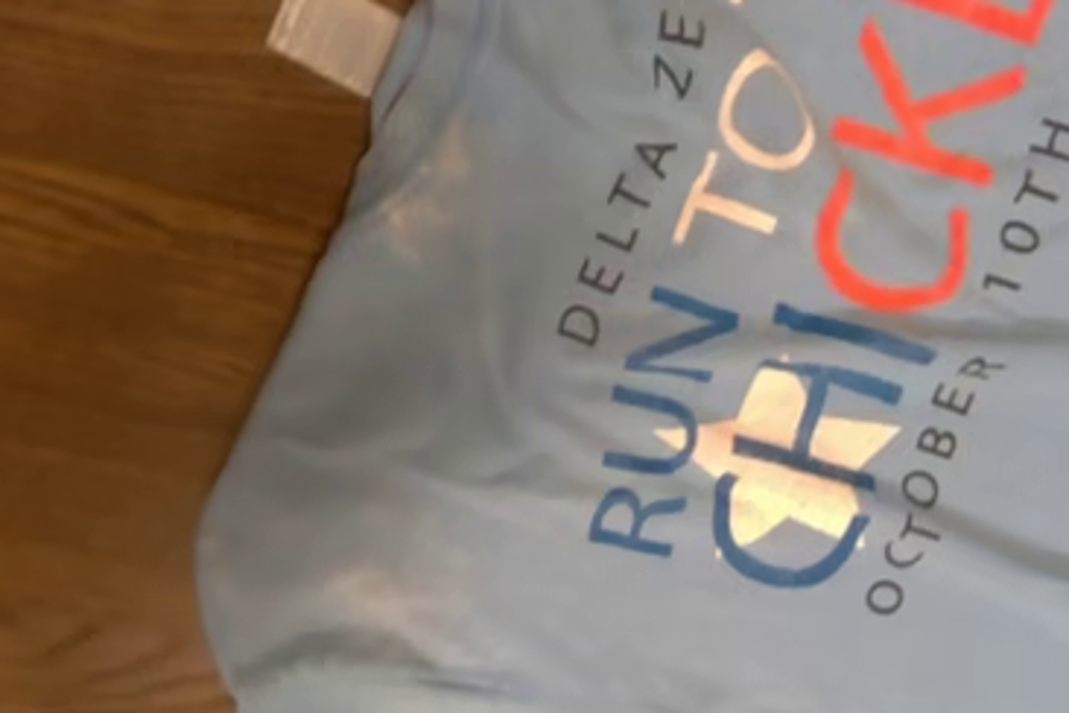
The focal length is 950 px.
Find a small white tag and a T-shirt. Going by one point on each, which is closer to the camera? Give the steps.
Small white tag: pixel (337, 27), depth ≈ 29.2 cm
T-shirt: pixel (848, 419), depth ≈ 33.8 cm
Depths: 29.2 < 33.8
Answer: small white tag
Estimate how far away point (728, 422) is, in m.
0.336
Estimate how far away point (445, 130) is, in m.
0.302
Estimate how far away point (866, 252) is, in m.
0.320
